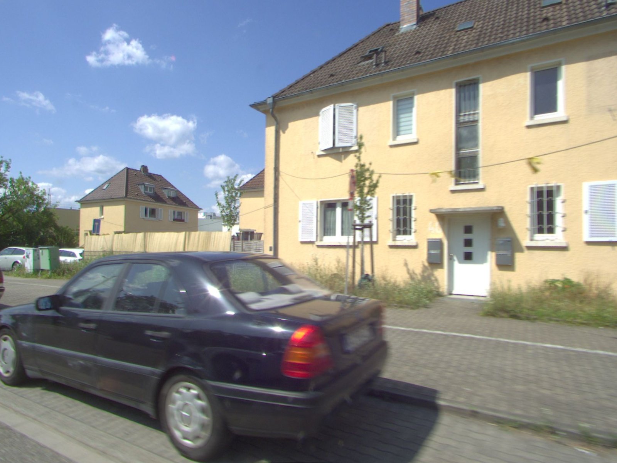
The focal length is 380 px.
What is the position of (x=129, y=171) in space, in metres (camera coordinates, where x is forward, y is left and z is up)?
(43.81, 21.09, 6.72)

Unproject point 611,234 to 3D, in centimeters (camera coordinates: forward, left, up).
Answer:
(876, -676, -6)

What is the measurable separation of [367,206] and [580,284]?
190 inches

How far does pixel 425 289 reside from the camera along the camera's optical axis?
9624 millimetres

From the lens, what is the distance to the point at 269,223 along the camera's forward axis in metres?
13.6

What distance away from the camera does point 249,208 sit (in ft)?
107

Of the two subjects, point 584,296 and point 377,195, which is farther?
point 377,195

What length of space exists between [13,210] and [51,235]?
456 centimetres

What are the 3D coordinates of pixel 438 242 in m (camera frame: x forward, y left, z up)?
(10.63, -3.58, -0.30)

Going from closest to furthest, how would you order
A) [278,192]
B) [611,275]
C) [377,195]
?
1. [611,275]
2. [377,195]
3. [278,192]

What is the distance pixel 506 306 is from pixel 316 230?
21.1ft

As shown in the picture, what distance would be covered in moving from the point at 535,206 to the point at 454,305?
3253 mm

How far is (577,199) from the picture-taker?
30.1ft

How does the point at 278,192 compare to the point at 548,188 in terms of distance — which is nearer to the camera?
the point at 548,188

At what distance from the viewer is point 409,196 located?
11.3 m

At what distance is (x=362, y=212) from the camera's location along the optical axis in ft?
32.4

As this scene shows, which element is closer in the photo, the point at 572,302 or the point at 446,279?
the point at 572,302

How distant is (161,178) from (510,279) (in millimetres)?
46122

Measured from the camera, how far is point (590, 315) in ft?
22.8

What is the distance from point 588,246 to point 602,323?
2939mm

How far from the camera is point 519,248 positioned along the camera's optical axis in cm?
971

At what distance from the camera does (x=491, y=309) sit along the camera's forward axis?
25.0 feet

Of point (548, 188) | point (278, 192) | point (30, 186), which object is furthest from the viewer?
point (30, 186)
